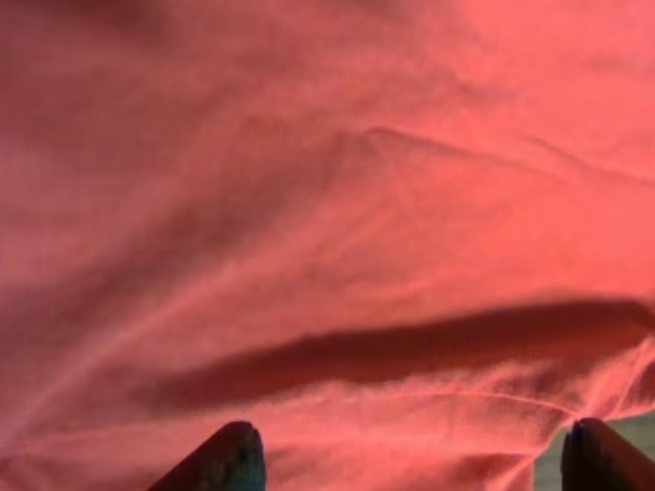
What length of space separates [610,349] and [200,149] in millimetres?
155

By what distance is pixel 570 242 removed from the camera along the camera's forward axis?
209 millimetres

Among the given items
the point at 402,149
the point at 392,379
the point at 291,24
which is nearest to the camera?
the point at 291,24

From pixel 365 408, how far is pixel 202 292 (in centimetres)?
6.3

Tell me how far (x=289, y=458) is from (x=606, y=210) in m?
0.13

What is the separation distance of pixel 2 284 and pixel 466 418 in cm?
13.7

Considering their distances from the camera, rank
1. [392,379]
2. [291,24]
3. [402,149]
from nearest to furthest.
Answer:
[291,24], [402,149], [392,379]

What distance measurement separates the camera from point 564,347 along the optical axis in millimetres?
215

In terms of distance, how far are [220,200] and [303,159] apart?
0.02m

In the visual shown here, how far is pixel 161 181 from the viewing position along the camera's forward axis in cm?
15.9

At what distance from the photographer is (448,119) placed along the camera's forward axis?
17.6 cm

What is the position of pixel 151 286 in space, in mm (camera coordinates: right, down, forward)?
(-43, 10, 169)

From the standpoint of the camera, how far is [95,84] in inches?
5.77

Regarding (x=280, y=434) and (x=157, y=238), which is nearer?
(x=157, y=238)

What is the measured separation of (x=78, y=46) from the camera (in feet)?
0.47

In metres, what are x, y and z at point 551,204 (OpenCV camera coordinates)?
(0.072, -0.013, 0.200)

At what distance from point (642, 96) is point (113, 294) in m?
0.17

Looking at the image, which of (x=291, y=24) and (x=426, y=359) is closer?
(x=291, y=24)

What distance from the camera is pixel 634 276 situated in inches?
8.85

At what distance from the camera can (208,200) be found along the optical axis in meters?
0.17

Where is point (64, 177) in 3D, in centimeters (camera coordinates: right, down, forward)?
(-5.8, -1.5, 15.2)

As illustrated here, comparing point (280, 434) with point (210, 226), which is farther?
point (280, 434)

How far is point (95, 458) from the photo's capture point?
18.0 centimetres
